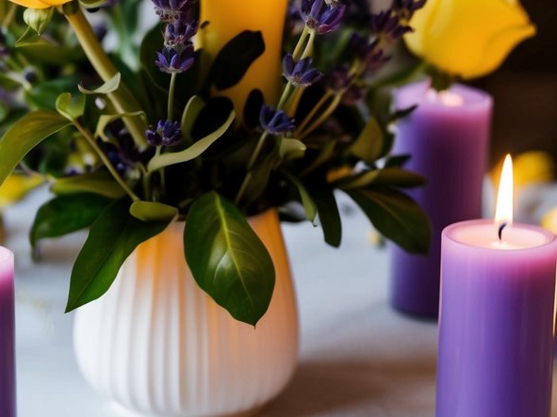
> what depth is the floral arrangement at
106.7 cm
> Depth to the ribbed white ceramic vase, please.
115.5 cm
